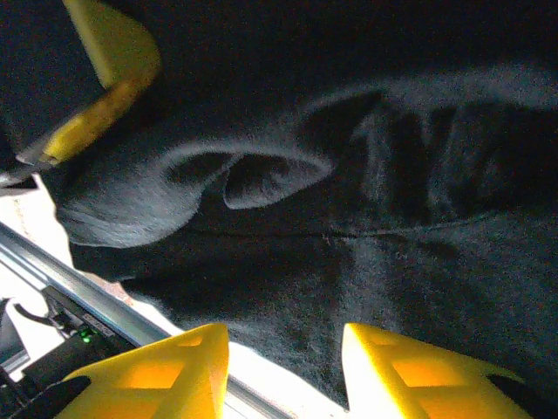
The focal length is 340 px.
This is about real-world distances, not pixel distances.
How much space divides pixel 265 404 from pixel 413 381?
180 millimetres

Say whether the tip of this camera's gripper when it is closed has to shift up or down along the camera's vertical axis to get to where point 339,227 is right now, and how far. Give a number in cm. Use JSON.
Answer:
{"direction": "up", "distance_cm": 2.9}

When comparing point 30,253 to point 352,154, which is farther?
point 30,253

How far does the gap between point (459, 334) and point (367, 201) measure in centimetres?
5.9

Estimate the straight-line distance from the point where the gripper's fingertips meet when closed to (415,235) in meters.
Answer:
0.06

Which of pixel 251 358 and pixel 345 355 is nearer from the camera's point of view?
pixel 345 355

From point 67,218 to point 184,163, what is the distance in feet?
0.23

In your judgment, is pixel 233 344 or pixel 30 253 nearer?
pixel 233 344

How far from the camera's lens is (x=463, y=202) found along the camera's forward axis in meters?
0.10

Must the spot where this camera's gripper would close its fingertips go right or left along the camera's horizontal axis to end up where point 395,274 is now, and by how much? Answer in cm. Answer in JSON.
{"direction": "right", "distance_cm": 4.1}

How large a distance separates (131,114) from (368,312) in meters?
0.14

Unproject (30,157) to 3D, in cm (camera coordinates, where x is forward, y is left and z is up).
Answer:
(11.0, 8.2, 1.8)

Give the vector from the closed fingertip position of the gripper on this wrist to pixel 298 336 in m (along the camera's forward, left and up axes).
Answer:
(0.070, -0.007, -0.025)

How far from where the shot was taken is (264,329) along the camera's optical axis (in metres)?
0.17

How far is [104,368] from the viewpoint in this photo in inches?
2.62

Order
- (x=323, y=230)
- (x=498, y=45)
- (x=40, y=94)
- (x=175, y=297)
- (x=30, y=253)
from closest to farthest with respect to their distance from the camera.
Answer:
(x=498, y=45)
(x=40, y=94)
(x=323, y=230)
(x=175, y=297)
(x=30, y=253)

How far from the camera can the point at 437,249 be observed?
11.5 cm

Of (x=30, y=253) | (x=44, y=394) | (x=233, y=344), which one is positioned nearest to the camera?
(x=44, y=394)

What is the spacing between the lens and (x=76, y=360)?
0.30 meters

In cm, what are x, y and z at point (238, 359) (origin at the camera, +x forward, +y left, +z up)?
(21.7, 2.7, -9.3)

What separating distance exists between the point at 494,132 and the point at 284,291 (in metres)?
0.10

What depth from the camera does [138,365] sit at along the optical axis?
7.0 cm

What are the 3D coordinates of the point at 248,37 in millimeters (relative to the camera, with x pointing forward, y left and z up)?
(121, 11, 62)

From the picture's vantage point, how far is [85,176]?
0.12 meters

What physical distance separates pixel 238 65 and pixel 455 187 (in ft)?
0.28

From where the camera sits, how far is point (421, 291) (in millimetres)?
125

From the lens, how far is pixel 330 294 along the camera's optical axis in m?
0.15
